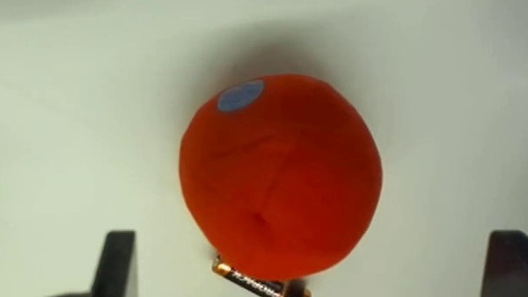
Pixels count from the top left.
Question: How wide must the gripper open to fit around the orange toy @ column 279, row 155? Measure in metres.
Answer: 0.073 m

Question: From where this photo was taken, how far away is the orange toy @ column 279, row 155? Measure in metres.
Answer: 0.223 m

